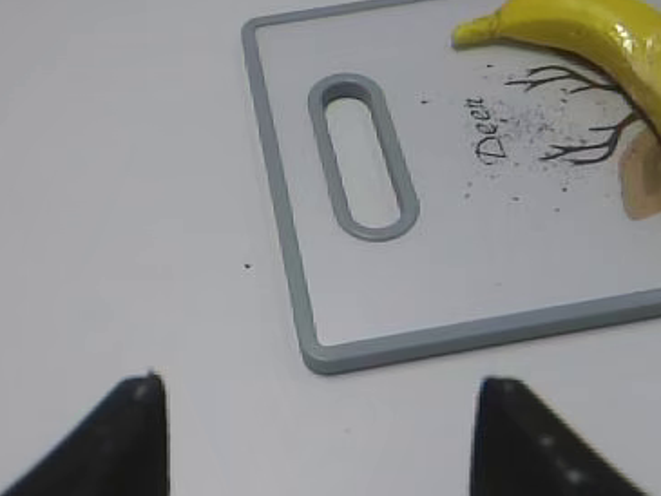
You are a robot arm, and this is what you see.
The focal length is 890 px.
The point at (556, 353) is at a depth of 0.381 metres.
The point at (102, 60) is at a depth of 0.493 metres.
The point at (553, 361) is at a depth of 0.379 metres.
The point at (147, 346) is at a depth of 0.387 metres.
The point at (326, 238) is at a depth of 0.413 metres.
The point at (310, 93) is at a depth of 0.467 metres.
